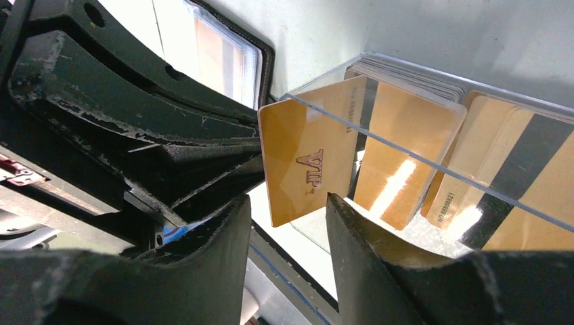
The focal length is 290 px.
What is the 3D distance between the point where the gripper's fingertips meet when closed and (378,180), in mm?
52

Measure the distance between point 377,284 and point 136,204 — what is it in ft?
0.336

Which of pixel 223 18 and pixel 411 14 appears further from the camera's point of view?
pixel 223 18

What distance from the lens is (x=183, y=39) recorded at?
10.43 inches

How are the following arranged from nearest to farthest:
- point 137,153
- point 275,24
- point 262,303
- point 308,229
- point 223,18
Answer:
point 137,153 → point 275,24 → point 223,18 → point 308,229 → point 262,303

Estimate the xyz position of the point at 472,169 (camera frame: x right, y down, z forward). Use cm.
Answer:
(8.6, 0.3, 13.5)

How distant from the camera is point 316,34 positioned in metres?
0.169

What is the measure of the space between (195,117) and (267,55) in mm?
109

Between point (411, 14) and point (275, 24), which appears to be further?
point (275, 24)

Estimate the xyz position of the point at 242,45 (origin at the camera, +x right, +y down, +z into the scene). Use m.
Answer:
(-0.033, -0.085, 0.207)

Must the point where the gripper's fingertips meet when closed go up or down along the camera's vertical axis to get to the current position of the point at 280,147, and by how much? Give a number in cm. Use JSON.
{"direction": "up", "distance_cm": 2.4}

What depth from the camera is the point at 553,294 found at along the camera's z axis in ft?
0.103

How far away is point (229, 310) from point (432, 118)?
10.8cm

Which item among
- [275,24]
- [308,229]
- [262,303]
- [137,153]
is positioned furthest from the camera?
[262,303]

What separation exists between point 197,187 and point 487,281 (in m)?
0.121

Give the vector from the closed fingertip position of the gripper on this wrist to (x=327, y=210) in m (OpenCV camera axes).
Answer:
(0.019, 0.005, -0.011)

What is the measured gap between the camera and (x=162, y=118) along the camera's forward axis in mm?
101

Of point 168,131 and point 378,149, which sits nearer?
point 168,131

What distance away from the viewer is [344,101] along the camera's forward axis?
0.132 meters

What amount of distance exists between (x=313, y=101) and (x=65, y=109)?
8.3 cm

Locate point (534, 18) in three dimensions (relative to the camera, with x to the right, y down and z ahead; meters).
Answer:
(0.086, -0.051, 0.101)

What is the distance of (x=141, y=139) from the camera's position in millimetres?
94

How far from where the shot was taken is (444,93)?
123 mm

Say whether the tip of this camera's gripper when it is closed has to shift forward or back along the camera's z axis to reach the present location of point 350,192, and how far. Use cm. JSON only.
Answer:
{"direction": "forward", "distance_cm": 3.2}

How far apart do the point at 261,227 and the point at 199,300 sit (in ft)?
1.146

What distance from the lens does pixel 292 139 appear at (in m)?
0.128

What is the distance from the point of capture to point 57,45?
0.249ft
